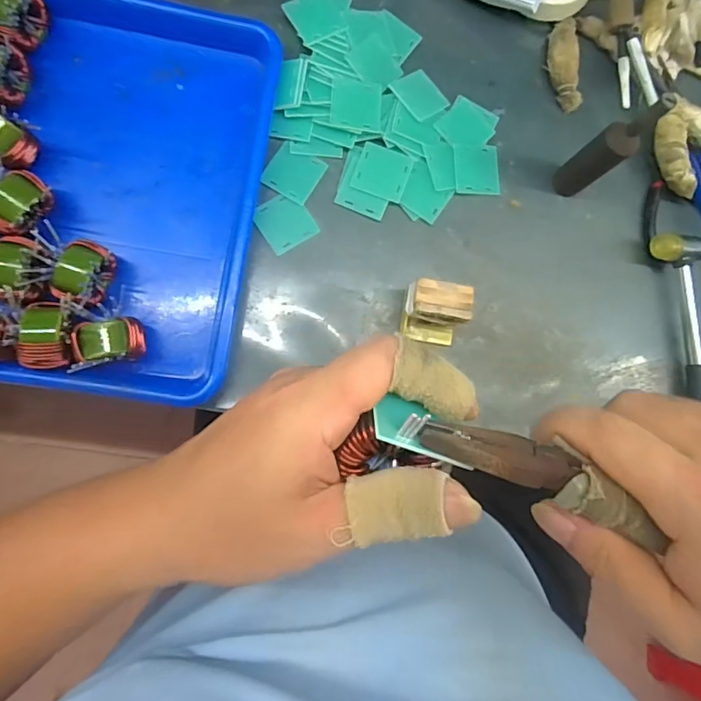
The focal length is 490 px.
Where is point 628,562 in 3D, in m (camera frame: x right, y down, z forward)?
(0.110, 0.082, 0.197)

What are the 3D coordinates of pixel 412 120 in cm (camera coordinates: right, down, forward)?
(5.7, -21.2, 43.8)

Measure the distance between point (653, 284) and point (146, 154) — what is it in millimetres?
485

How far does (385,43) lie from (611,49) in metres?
0.23

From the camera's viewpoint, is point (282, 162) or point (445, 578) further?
point (282, 162)

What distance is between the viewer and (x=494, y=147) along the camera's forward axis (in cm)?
45.2

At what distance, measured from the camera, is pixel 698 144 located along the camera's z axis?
0.46 m

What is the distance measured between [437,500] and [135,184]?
0.38 metres

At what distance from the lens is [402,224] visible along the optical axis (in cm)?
43.9

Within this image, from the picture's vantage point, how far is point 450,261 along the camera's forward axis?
17.51 inches

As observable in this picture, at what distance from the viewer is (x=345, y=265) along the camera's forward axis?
0.43m

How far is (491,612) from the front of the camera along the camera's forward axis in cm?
29.8

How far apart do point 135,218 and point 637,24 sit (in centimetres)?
50.0

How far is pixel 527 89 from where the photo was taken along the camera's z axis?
0.46 m

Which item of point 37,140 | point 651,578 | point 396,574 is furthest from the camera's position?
point 37,140

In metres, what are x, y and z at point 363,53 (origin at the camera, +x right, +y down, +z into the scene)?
(0.012, -0.274, 0.435)

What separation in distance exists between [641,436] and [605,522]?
0.123 ft

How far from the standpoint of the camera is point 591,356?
0.46 m

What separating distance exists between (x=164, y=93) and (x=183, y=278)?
170mm

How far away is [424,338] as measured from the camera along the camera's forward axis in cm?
43.1

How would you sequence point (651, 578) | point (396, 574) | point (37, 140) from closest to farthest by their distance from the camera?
point (651, 578), point (396, 574), point (37, 140)

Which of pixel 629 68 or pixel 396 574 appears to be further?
pixel 629 68

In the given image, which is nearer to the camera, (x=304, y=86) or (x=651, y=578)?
(x=651, y=578)
